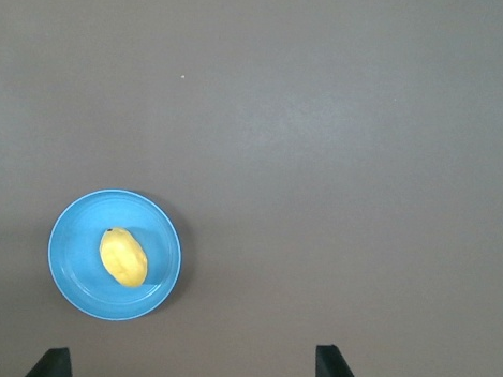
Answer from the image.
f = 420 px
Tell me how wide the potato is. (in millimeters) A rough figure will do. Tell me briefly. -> The width of the potato is 57 millimetres.
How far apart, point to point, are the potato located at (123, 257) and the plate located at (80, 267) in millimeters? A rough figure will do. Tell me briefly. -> From the potato to the plate it is 101 millimetres.
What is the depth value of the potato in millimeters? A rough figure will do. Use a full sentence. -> As far as I can tell, the potato is 572 millimetres from the camera.
